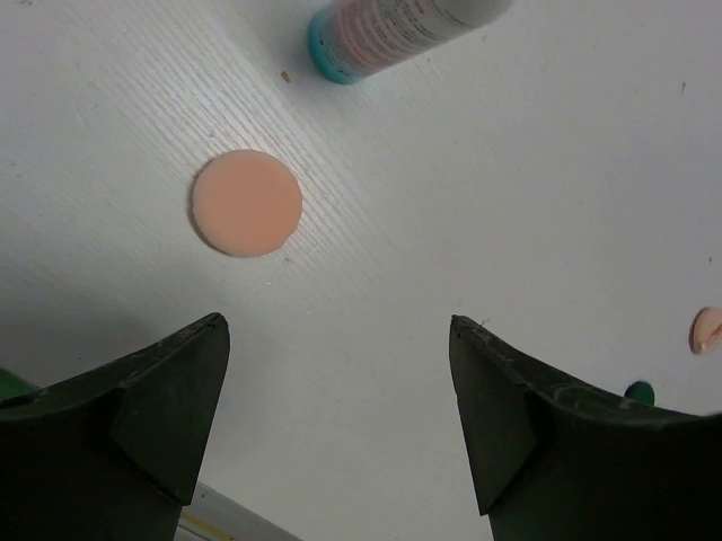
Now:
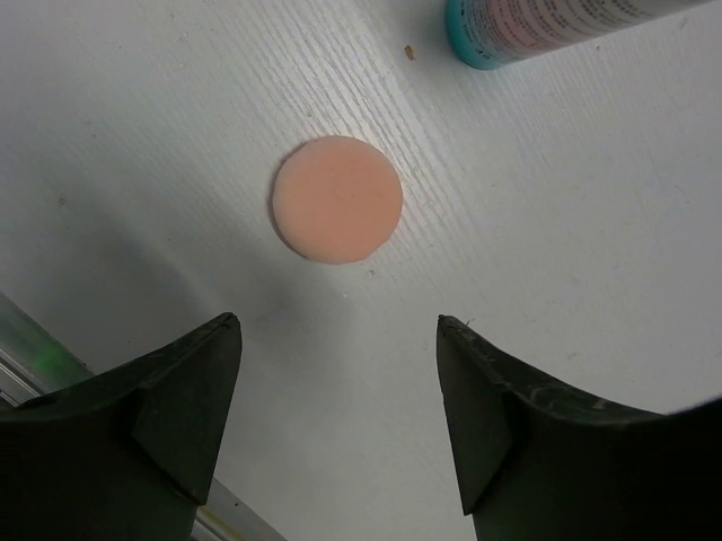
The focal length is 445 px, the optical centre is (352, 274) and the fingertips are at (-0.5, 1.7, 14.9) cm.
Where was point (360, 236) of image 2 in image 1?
[272, 229]
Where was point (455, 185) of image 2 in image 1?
[341, 178]
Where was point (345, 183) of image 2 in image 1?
[252, 187]
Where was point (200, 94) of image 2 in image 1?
[113, 128]
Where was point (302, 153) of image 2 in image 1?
[212, 168]
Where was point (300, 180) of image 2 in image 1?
[214, 191]
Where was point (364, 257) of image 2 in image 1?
[279, 247]
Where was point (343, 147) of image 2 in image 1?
[245, 158]
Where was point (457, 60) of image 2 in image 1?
[324, 79]
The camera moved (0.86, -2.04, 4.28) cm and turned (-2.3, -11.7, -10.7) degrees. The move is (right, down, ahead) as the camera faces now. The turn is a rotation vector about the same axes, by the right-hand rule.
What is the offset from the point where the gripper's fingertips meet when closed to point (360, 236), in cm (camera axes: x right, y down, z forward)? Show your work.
Same point in image 1: (272, 229)
Lens distortion: small
Corrected for the turn = (272, 229) rotated by (2.3, 11.7, 10.7) degrees = (374, 206)
Parallax in y = 206 − 236 = -30 px
Pixels from centre = 206 − 274 = -68 px
Depth = (focal length × move down − pixels from centre × move ahead) / parallax = (445 × (-2.04) − (-68) × 4.28) / (-30) = (-907.8 − (-291.04)) / (-30) = -616.76 / (-30) = 20.6 cm
Right of the camera = (x − centre x) × depth / focal length = (360 − 352) × 20.6 / 445 = 0.4 cm
Down from the camera = (y − centre y) × depth / focal length = (236 − 274) × 20.6 / 445 = -1.8 cm
From the fingertips = (right, down, depth) − fingertips = (0.4, -1.8, 20.6) − (-0.5, 1.7, 14.9) = (0.9, -3.5, 5.7) cm
Between the fingers? no
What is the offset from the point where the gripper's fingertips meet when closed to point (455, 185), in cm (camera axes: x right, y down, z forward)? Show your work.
Same point in image 1: (341, 178)
Lens distortion: small
Corrected for the turn = (341, 178) rotated by (2.3, 11.7, 10.7) degrees = (453, 165)
Parallax in y = 165 − 185 = -20 px
Pixels from centre = 165 − 274 = -109 px
Depth = (focal length × move down − pixels from centre × move ahead) / parallax = (445 × (-2.04) − (-109) × 4.28) / (-20) = (-907.8 − (-466.52)) / (-20) = -441.28 / (-20) = 22.1 cm
Right of the camera = (x − centre x) × depth / focal length = (455 − 352) × 22.1 / 445 = 5.1 cm
Down from the camera = (y − centre y) × depth / focal length = (185 − 274) × 22.1 / 445 = -4.4 cm
From the fingertips = (right, down, depth) − fingertips = (5.1, -4.4, 22.1) − (-0.5, 1.7, 14.9) = (5.6, -6.1, 7.2) cm
Between the fingers? no
